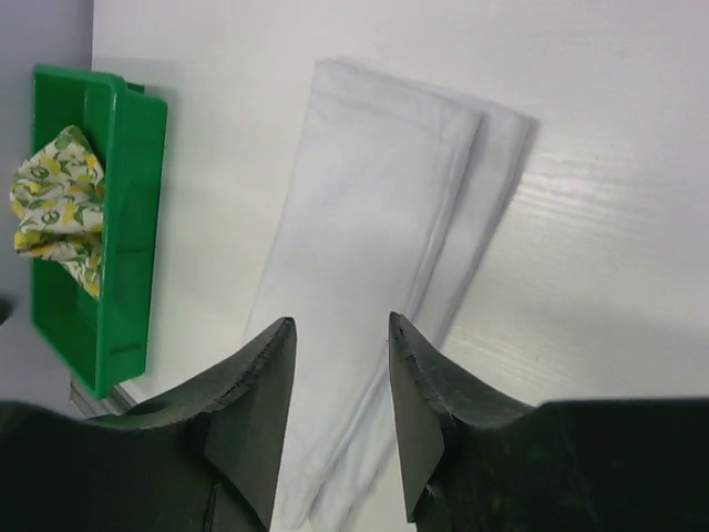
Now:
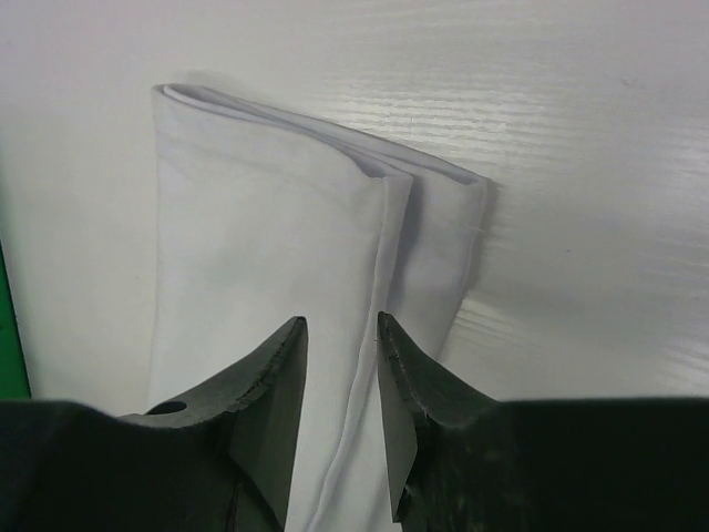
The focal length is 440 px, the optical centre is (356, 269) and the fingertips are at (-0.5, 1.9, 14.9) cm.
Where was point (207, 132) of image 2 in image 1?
[349, 87]
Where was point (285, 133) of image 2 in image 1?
[401, 87]
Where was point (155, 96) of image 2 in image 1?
[317, 65]
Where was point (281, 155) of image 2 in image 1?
[396, 103]
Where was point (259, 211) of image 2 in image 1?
[372, 143]
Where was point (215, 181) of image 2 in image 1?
[346, 123]
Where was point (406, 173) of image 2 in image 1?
[478, 108]
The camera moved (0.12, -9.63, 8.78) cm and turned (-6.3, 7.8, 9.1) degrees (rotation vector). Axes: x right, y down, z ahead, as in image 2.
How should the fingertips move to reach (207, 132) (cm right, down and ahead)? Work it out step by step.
Same point in image 1: (349, 87)
Lens distortion: small
Without the rotation = (349, 87) rotated by (6.3, -7.8, -9.1) degrees = (252, 33)
Shift in y = 33 - 132 = -99 px
Pixels from centre = 33 - 269 = -236 px
Depth = (focal length * move down - pixels from centre * move ahead) / shift = (440 * (-9.63) - (-236) * 8.78) / (-99) = (-4237.2 - (-2072.08)) / (-99) = -2165.12 / (-99) = 21.9 cm
Right of the camera = (x - centre x) * depth / focal length = (207 - 356) * 21.9 / 440 = -7.4 cm
Down from the camera = (y - centre y) * depth / focal length = (132 - 269) * 21.9 / 440 = -6.8 cm
Offset = (right, down, depth) - fingertips = (-7.4, -6.8, 21.9) - (-0.5, 1.9, 14.9) = (-6.9, -8.7, 7.0) cm
If I closed now, would that point be between the fingertips? no
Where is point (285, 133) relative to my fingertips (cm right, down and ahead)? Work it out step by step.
Same point in image 1: (401, 87)
Lens distortion: small
Without the rotation = (401, 87) rotated by (6.3, -7.8, -9.1) degrees = (307, 27)
Shift in y = 27 - 133 = -106 px
Pixels from centre = 27 - 269 = -242 px
Depth = (focal length * move down - pixels from centre * move ahead) / shift = (440 * (-9.63) - (-242) * 8.78) / (-106) = (-4237.2 - (-2124.76)) / (-106) = -2112.44 / (-106) = 19.9 cm
Right of the camera = (x - centre x) * depth / focal length = (285 - 356) * 19.9 / 440 = -3.2 cm
Down from the camera = (y - centre y) * depth / focal length = (133 - 269) * 19.9 / 440 = -6.2 cm
Offset = (right, down, depth) - fingertips = (-3.2, -6.2, 19.9) - (-0.5, 1.9, 14.9) = (-2.7, -8.1, 5.0) cm
If I closed now, would that point be between the fingertips? no
